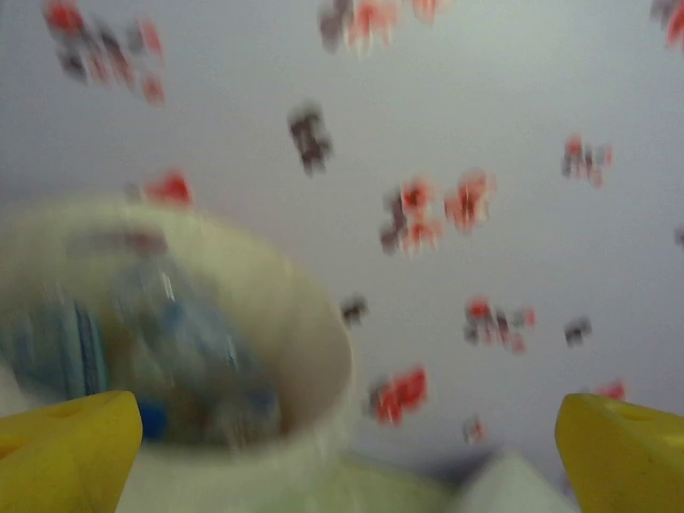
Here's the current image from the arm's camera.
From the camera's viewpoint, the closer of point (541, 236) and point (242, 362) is point (242, 362).
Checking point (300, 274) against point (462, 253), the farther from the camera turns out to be point (462, 253).
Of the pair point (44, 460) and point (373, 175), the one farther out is point (373, 175).
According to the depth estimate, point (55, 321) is 30 cm from the camera.
